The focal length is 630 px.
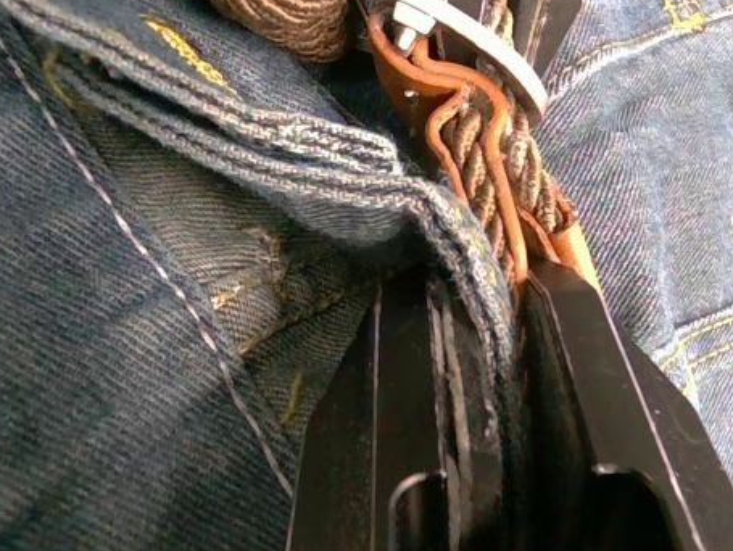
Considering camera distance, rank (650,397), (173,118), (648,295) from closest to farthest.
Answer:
(650,397), (173,118), (648,295)

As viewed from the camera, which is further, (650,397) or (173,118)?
(173,118)

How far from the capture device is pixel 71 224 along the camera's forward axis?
0.094 meters

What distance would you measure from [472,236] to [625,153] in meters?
0.079

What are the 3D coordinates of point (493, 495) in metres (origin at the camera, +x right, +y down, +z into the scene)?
(0.013, 0.023, 0.066)

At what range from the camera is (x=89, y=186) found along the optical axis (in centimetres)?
9.5

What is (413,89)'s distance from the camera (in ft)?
0.298

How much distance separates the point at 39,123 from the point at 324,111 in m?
0.042

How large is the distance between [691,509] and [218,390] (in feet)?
0.209

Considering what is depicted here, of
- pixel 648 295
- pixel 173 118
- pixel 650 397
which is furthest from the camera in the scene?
pixel 648 295

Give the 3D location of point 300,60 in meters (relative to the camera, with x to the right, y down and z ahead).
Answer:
(-0.011, -0.035, 0.103)

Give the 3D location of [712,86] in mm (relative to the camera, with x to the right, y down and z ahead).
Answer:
(89, -48, 152)

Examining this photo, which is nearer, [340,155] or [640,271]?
[340,155]

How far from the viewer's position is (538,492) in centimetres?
6.7

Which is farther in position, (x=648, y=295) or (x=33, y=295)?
(x=648, y=295)

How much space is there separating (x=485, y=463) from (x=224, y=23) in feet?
0.234

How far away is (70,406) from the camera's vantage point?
0.287 feet

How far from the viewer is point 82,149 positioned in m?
0.096

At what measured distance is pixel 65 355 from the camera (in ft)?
0.292

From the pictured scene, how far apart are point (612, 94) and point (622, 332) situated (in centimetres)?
8.8

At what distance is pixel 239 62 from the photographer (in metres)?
0.089

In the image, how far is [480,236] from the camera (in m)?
0.074

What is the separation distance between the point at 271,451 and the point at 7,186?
0.175 ft
